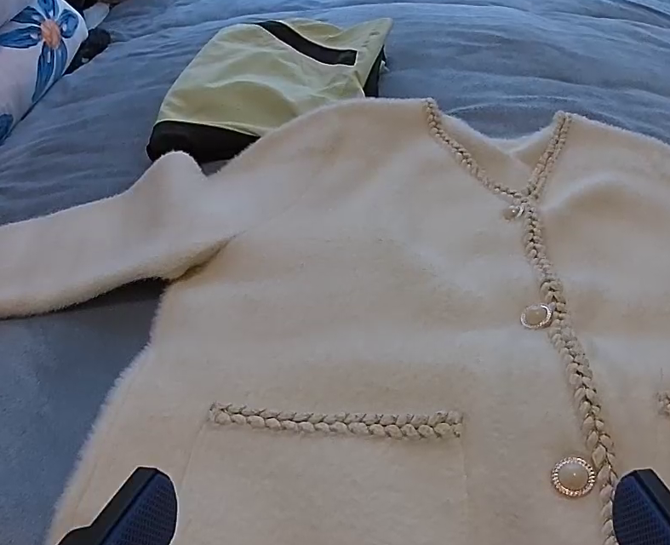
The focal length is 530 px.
The cream fuzzy cardigan @ (392,345) sits 328 mm from the camera.
A string stretched from the cream fuzzy cardigan @ (392,345) to the folded yellow-green garment @ (272,82) would measure 429 mm.
The distance from the camera to the point at (117,25) comes out to 1171 mm.
Looking through the camera, the point at (594,38) is about 762 mm away.
From the lens, the folded yellow-green garment @ (272,82) is about 627 mm away.
The estimated depth of the point at (622,14) from the camera is 859 mm.
